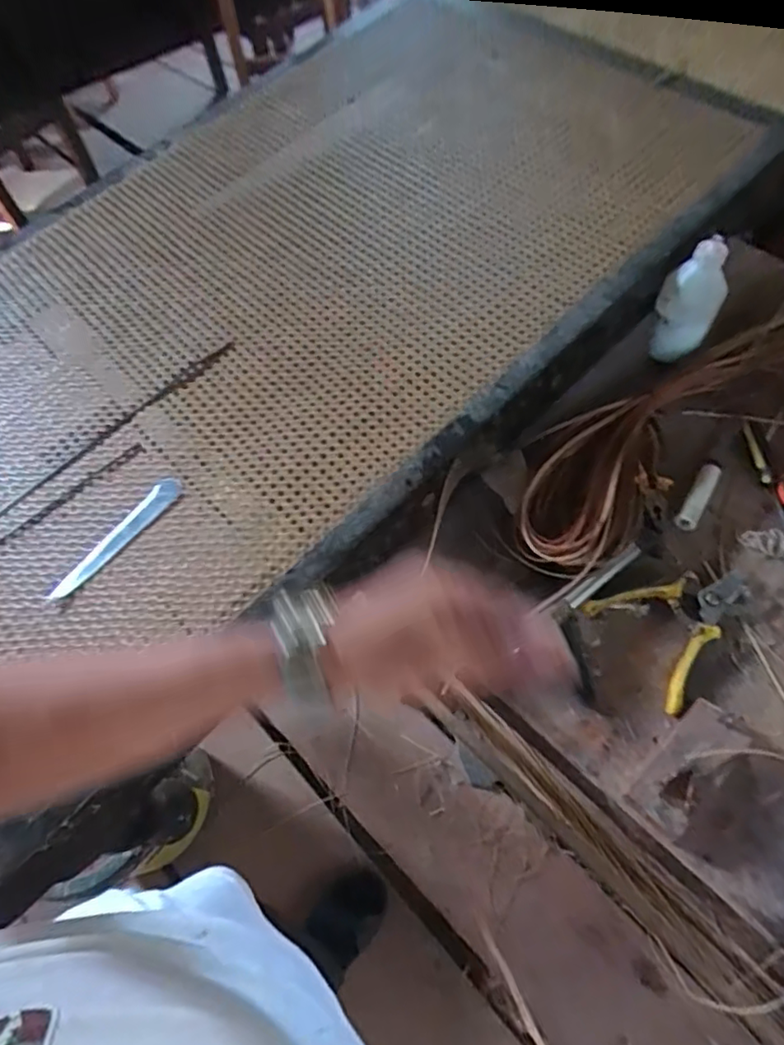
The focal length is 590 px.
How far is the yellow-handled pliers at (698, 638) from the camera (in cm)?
64.2
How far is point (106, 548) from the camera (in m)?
0.64
